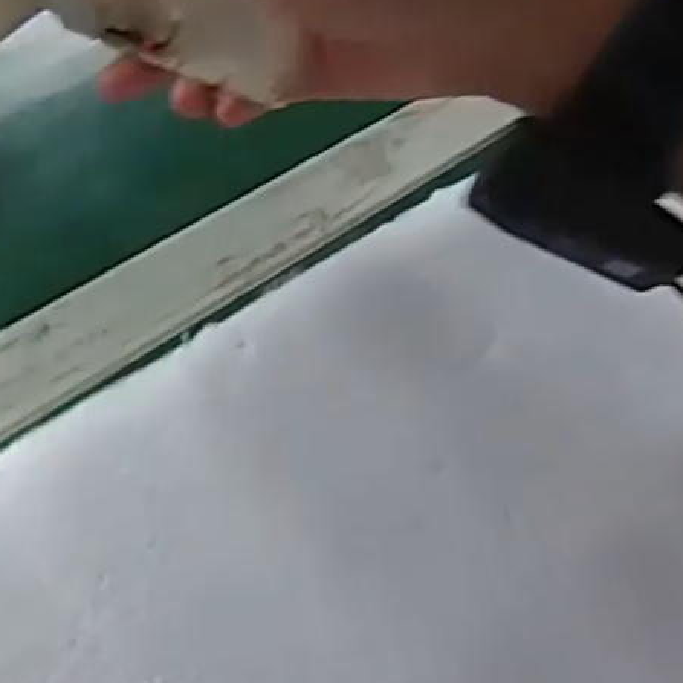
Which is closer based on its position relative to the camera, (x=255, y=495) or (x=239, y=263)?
(x=255, y=495)

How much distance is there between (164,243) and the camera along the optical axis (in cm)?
38.9

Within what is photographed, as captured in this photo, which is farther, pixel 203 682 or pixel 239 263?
pixel 239 263

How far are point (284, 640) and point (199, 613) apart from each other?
0.089 ft

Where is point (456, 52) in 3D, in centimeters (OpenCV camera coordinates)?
(3.8, -9.7, 29.7)

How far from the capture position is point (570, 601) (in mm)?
297

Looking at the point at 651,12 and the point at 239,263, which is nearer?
the point at 651,12

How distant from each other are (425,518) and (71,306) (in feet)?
0.558

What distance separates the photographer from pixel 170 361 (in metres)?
0.331

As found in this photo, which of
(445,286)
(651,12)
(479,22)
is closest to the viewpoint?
(651,12)

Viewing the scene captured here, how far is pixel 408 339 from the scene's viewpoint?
34.7cm

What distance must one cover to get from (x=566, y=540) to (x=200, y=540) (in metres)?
0.118

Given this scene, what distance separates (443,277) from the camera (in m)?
0.360

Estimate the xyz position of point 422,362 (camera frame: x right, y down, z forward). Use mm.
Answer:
(30, 7, 343)

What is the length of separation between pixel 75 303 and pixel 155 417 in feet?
0.278

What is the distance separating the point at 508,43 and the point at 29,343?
0.214 metres

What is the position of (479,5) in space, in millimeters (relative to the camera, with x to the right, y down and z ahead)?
(44, -109, 287)

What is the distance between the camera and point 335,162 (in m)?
0.420

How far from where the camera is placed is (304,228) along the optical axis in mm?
403

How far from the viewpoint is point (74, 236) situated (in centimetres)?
40.3

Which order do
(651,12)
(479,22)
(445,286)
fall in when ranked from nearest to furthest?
1. (651,12)
2. (479,22)
3. (445,286)

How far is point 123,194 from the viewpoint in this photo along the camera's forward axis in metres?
0.414

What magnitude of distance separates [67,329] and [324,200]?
0.127 meters
